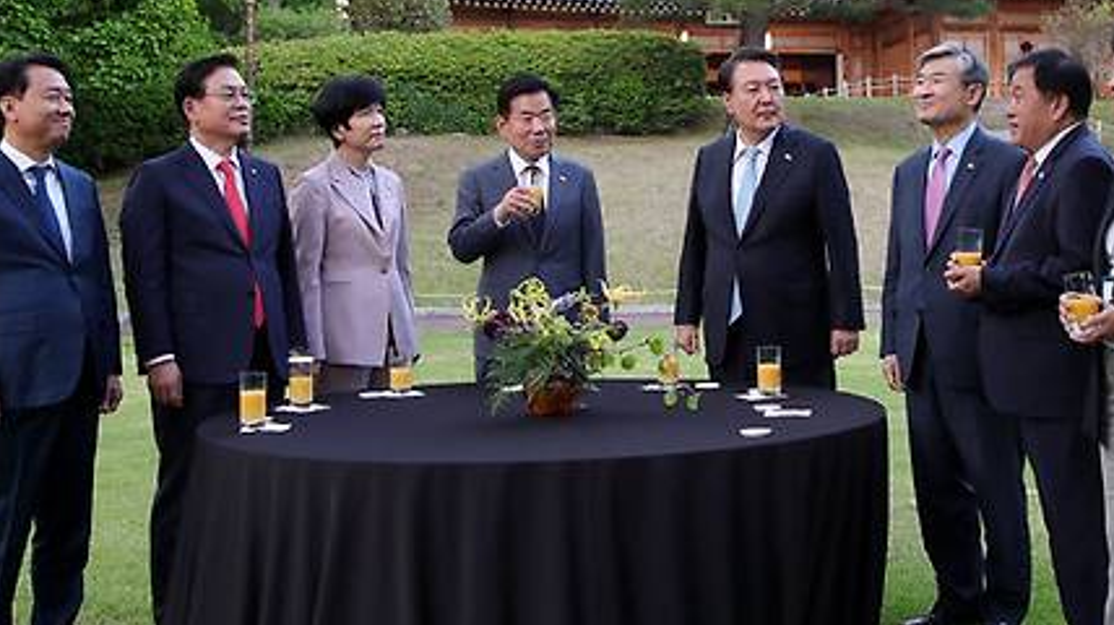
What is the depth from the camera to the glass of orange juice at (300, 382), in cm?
367.6
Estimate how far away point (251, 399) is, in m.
3.338
